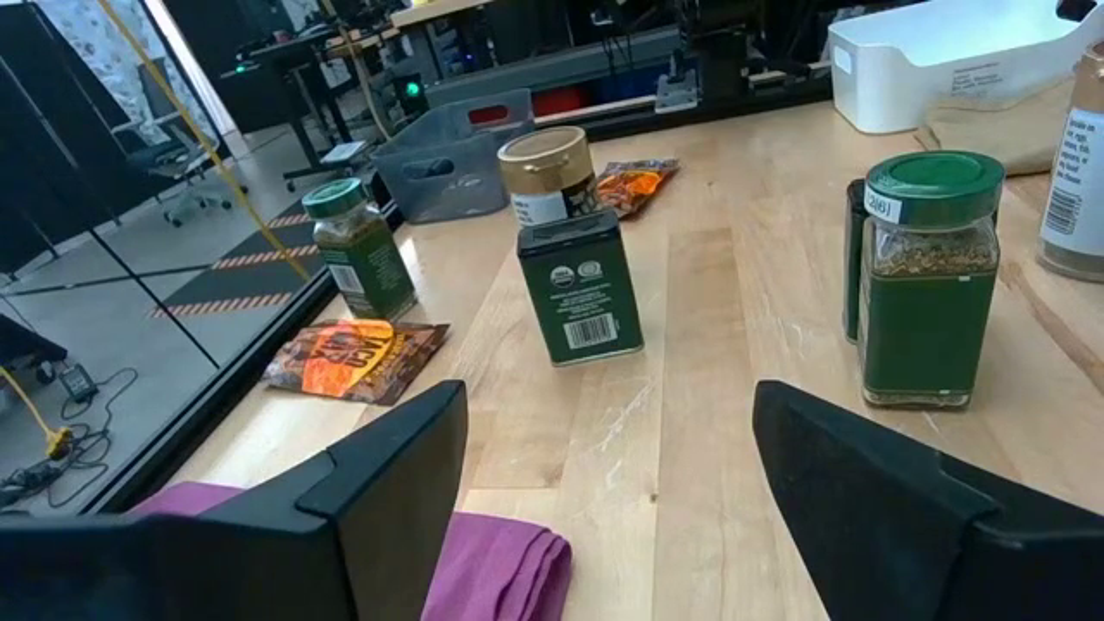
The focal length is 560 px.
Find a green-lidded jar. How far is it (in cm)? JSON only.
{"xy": [354, 240], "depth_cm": 40.6}
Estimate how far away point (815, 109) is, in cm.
61.7
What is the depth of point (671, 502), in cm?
24.6
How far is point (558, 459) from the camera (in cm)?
28.4
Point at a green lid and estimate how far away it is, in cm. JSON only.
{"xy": [934, 190], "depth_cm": 20.2}
